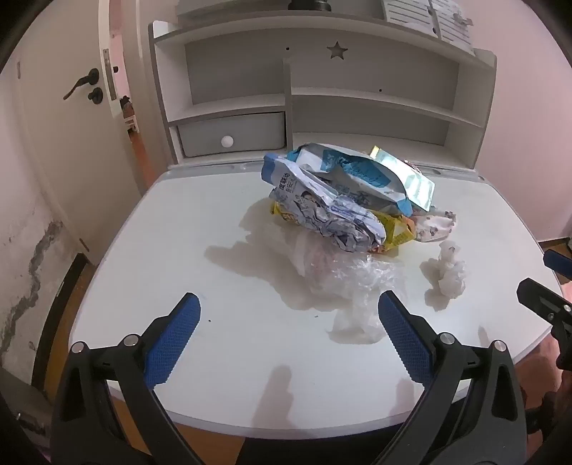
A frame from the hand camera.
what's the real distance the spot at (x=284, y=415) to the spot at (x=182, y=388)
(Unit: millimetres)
87
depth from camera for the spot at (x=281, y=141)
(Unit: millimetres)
421
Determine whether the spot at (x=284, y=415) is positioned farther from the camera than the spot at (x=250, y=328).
No.
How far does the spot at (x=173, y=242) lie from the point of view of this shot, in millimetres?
258
